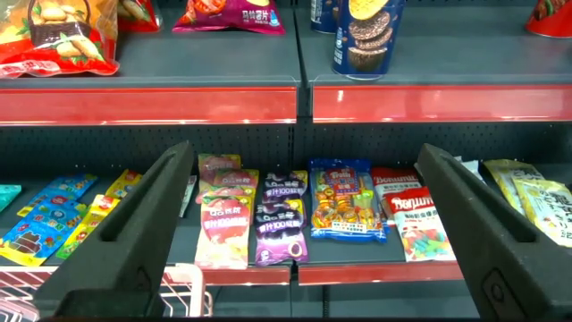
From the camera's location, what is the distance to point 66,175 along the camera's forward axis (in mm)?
761

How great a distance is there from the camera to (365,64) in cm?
31.1

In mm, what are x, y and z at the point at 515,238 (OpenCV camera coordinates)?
(63, 21, 81)

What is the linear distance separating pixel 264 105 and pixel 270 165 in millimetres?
485

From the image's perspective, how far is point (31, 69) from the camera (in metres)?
0.32

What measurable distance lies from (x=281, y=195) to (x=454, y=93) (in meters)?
0.46

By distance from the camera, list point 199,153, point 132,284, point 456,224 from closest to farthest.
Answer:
1. point 132,284
2. point 456,224
3. point 199,153

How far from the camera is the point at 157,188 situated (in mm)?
94

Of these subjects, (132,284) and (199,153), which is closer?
(132,284)

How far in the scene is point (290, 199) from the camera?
2.283 feet

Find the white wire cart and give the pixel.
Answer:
(179, 291)

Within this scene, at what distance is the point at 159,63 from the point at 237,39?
4.78 inches

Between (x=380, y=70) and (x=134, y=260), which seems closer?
(x=134, y=260)

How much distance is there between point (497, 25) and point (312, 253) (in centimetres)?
51.9

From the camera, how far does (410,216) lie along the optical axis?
0.65m

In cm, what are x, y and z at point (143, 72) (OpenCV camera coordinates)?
(-16.8, -10.7, 33.6)

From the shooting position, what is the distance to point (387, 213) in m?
0.67

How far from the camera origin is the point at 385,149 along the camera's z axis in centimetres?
77.6
